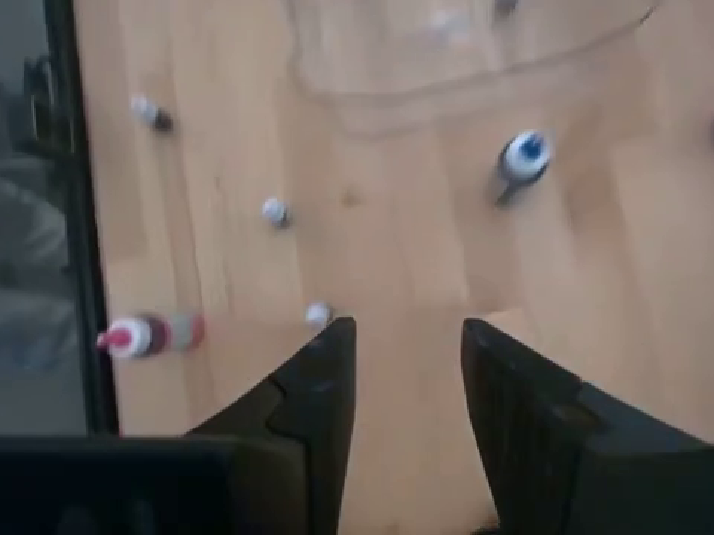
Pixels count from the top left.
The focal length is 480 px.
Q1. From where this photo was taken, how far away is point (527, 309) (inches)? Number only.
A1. 16

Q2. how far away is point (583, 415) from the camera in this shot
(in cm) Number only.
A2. 6

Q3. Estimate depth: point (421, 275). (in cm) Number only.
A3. 42

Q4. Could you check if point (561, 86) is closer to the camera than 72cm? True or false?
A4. true

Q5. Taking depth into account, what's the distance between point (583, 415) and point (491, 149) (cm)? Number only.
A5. 39

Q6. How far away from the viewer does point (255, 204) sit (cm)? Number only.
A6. 44

